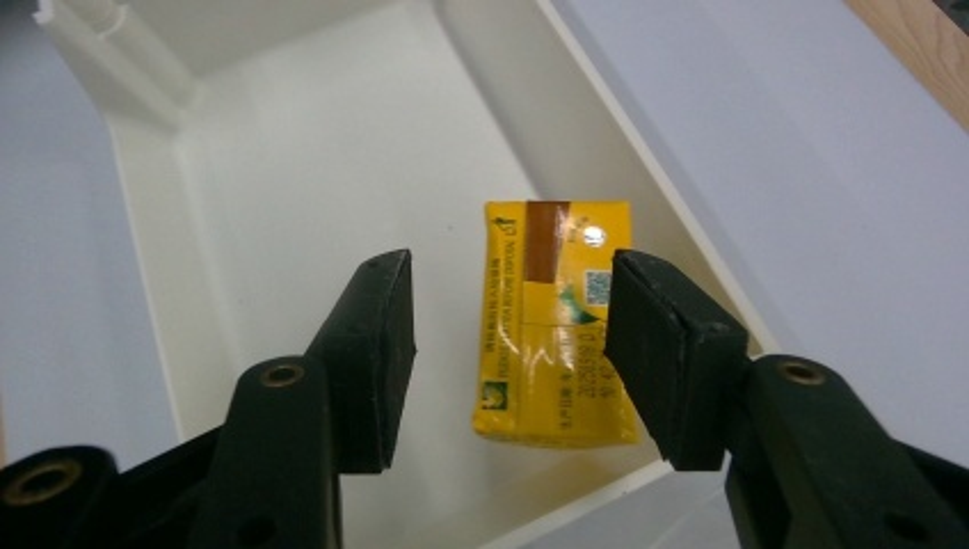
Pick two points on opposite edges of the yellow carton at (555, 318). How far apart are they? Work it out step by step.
Physical size ≈ 6.3 cm
Endpoints: (555, 202), (555, 444)
Size in pixels = 444 - 202 = 242 px
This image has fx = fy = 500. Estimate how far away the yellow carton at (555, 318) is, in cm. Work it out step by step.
Distance from the camera = focal length · physical size / size in pixels = 500 · 6.3 / 242 = 13.0 cm
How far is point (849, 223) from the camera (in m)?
0.244
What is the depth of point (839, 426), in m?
0.059
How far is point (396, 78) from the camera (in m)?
0.283
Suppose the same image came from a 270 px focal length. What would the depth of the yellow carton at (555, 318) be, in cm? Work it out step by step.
Distance from the camera = focal length · physical size / size in pixels = 270 · 6.3 / 242 = 7.0 cm
